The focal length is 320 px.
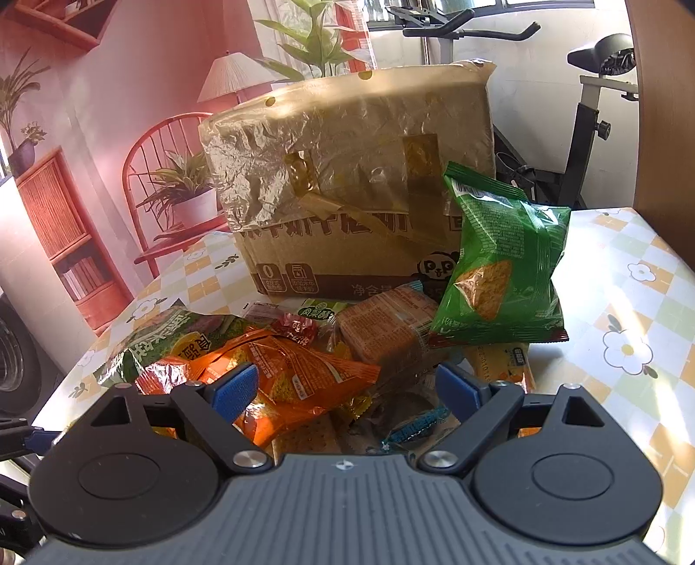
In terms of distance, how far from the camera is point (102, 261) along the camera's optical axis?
0.77 meters

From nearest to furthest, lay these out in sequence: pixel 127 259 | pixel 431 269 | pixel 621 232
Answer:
pixel 431 269 → pixel 621 232 → pixel 127 259

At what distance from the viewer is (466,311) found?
211 mm

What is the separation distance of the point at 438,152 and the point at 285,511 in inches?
9.93

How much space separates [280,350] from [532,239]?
182 millimetres

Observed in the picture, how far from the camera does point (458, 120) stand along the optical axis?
21.3 centimetres

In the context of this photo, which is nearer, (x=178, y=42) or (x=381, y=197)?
(x=381, y=197)

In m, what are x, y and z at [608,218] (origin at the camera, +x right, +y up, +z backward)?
(0.421, 0.108, -0.385)

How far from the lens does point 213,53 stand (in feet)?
2.25

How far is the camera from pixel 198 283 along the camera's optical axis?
504 mm

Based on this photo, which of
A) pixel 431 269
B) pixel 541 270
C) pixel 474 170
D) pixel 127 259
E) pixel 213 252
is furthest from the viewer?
pixel 127 259

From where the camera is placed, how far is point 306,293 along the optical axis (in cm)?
38.7

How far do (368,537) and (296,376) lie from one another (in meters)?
0.15

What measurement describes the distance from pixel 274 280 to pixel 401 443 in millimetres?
261

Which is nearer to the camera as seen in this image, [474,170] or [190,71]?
[474,170]

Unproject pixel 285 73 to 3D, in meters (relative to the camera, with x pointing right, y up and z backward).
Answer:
(-0.179, 0.638, -0.815)

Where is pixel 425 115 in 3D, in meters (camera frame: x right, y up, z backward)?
(0.061, 0.131, -0.219)

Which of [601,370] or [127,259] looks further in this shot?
[127,259]

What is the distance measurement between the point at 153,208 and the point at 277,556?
98.0 cm

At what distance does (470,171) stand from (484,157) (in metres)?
0.02

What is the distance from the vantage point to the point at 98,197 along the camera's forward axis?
70.0 cm

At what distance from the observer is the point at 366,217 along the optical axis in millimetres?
293

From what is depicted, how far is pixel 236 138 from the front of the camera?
11.35 inches
